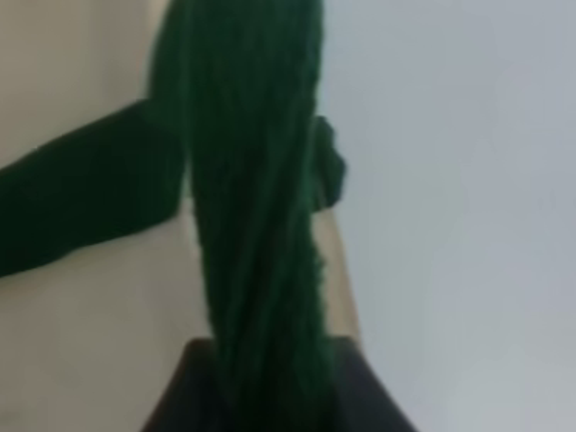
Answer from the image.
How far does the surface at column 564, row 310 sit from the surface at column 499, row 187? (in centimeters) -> Approximately 7.5 cm
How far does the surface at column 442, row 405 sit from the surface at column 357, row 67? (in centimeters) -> Approximately 18.3 cm
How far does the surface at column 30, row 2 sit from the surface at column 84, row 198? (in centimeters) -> Approximately 10.4 cm
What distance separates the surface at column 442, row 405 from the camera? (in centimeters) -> Approximately 49.0 cm
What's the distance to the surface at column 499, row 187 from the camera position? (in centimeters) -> Approximately 52.2 cm
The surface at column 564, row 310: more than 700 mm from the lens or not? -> Nope
